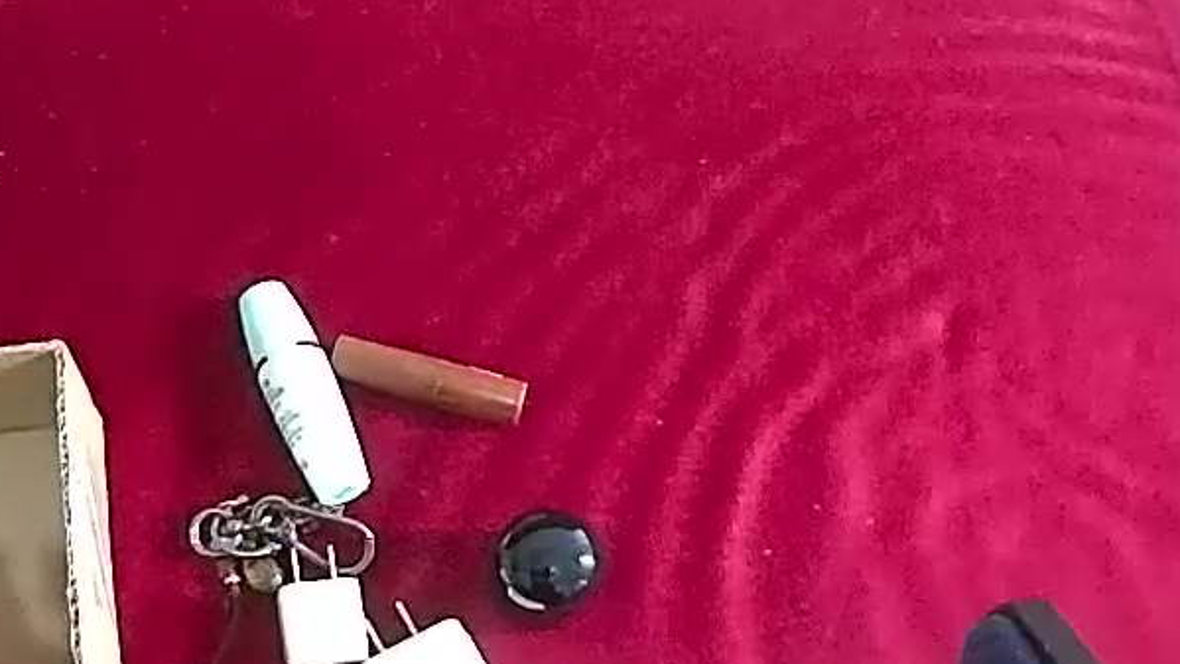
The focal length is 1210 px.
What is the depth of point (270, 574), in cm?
42.4
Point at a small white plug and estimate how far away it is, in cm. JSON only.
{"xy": [320, 625], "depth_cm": 39.7}
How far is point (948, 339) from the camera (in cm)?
48.9
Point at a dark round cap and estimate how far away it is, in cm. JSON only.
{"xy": [548, 562], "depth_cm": 40.0}
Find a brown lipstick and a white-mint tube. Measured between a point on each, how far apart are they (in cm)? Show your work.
Brown lipstick: at (426, 381), depth ≈ 45.1 cm
White-mint tube: at (304, 391), depth ≈ 43.4 cm
Gap across the image ≈ 4.4 cm
Depth gap = 45.1 − 43.4 = 1.7 cm
Straight-line distance = √(gap across the image² + depth gap²) = √(4.4² + 1.7²) = 4.7 cm
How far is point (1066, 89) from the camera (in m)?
0.552
